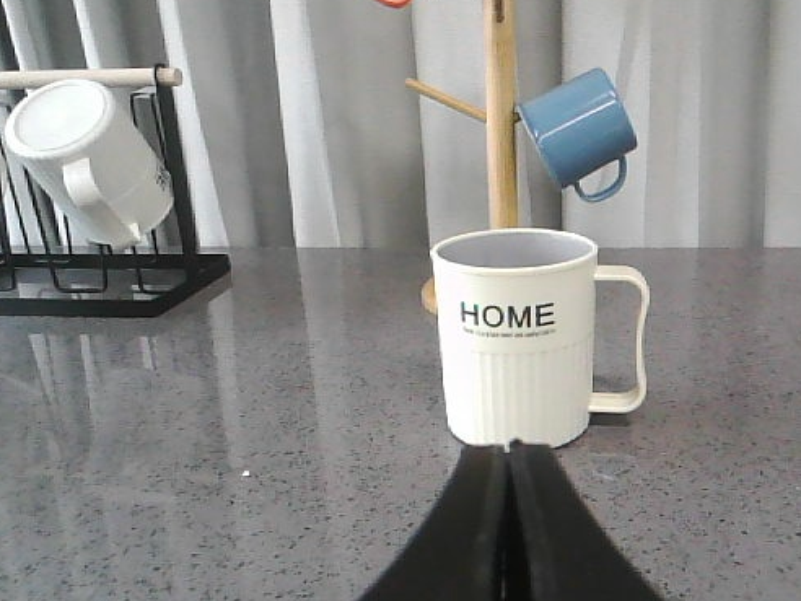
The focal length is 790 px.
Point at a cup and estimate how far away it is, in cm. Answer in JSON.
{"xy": [70, 132], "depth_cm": 55.0}
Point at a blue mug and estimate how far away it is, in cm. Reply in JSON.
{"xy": [580, 127], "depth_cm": 55.3}
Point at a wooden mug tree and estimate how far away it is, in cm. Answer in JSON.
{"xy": [497, 33], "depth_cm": 55.1}
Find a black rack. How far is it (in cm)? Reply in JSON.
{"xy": [41, 277], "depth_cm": 69.2}
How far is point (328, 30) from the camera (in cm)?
72.6
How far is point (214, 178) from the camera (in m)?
0.78
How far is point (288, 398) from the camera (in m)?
0.46
